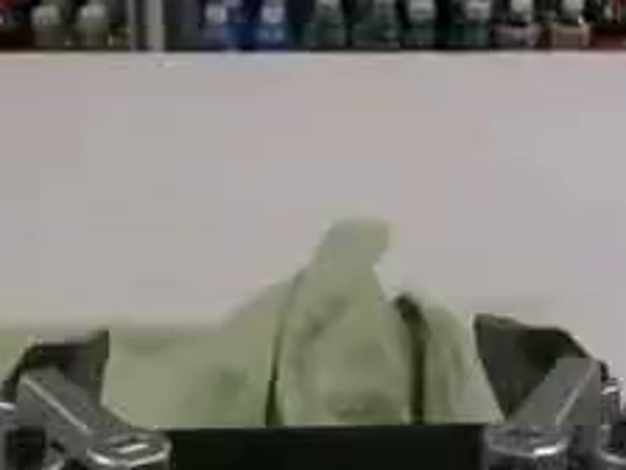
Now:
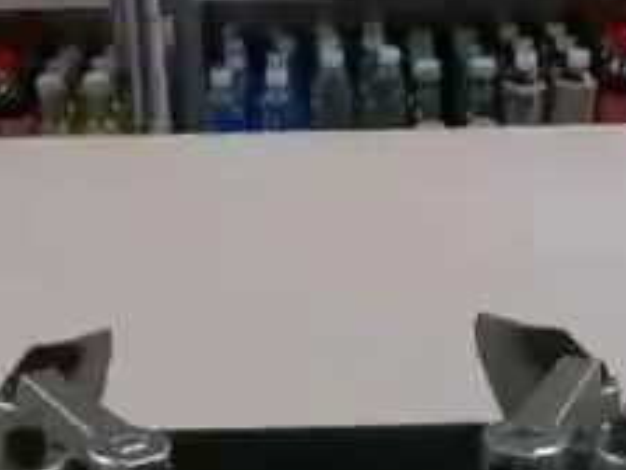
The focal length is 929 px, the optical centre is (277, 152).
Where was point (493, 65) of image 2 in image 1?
[488, 8]
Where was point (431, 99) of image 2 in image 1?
[425, 39]
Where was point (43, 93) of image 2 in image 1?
[38, 25]
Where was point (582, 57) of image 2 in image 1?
[577, 1]
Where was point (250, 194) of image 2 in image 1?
[250, 114]
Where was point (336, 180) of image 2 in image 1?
[335, 103]
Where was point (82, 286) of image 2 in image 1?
[87, 196]
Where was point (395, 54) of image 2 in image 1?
out of view
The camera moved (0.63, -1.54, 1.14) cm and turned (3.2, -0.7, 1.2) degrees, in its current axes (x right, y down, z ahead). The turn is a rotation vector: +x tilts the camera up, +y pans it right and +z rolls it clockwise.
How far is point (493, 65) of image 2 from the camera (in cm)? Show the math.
Match in image 1: (488, 8)
Lens distortion: small
Without the rotation = (488, 8) rotated by (-3.2, 0.7, -1.2) degrees = (496, 56)
Disparity in y = 56 - 65 = -9 px, too small to triangulate
Estimated depth ≈ 132.8 cm
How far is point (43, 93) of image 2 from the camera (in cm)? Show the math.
Match in image 1: (38, 25)
Lens distortion: small
Without the rotation = (38, 25) rotated by (-3.2, 0.7, -1.2) degrees = (49, 83)
Disparity in y = 83 - 93 = -10 px
Pixels from centre = 83 - 152 = -69 px
Depth = (focal length * move down - pixels from centre * move ahead) / disparity = (929 * (-1.54) - (-69) * 1.14) / (-10) = (-1430.66 - (-78.66)) / (-10) = -1352 / (-10) = 135.2 cm
